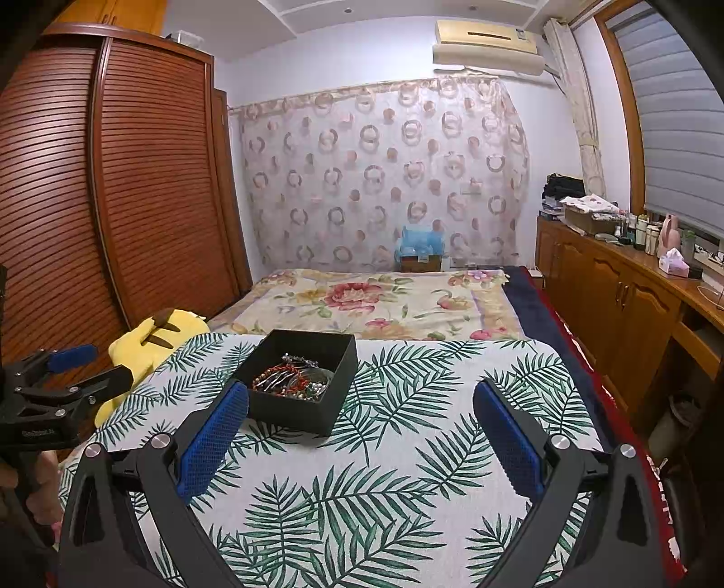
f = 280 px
> For this image, determine the depth of the table at (385, 475). Roughly is fine.
Depth: 23cm.
> Can you estimate how far the surface at (209, 228) is from the table at (385, 475)? Roughly is fine.
~136cm
> Can you tell how far the jewelry at (294, 378) is from the camera? Roughly is fine.
About 35cm.
